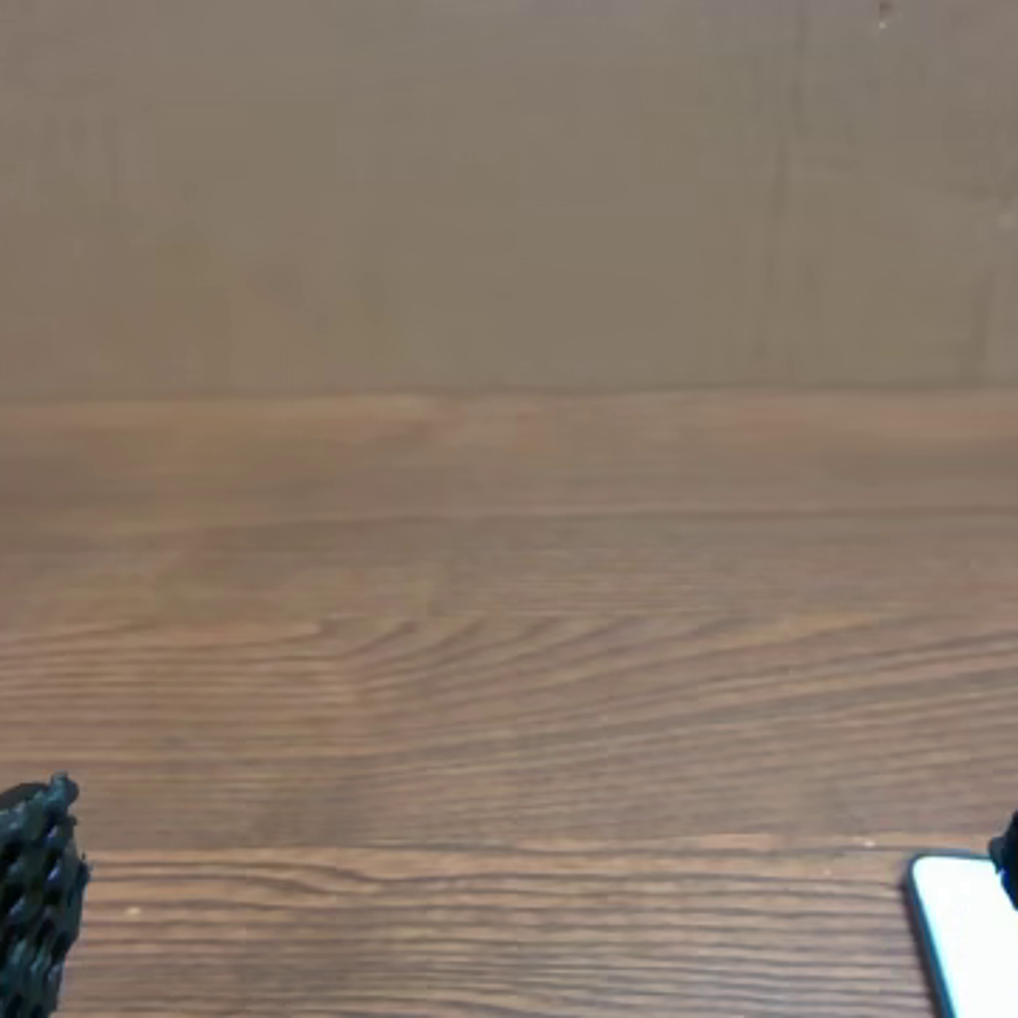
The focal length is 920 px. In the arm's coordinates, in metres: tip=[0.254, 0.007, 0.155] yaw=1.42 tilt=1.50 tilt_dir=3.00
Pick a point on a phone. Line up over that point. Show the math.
Phone: pixel (974, 928)
Where the gripper would land: below the picture
Offset right in the picture: about 0.134 m
Offset up in the picture: about 0.106 m
Picture right, in the arm's axes = (cos(yaw), sin(yaw)) = (cos(1.42), sin(1.42)) = (0.150, 0.989)
Picture up, in the arm's axes = (-sin(yaw), cos(yaw)) = (-0.989, 0.150)
Move = offset right * picture right + offset up * picture up = 0.134 * (0.150, 0.989) + 0.106 * (-0.989, 0.150) = (-0.085, 0.148) m
Target = tip + move = (0.254, 0.007) + (-0.085, 0.148) = (0.169, 0.155) m
Distance to move = sqrt((-0.085)^2 + 0.148^2) = 0.171 m
Already lined up (within 0.02 m)? 0.171 >= 0.02, so no
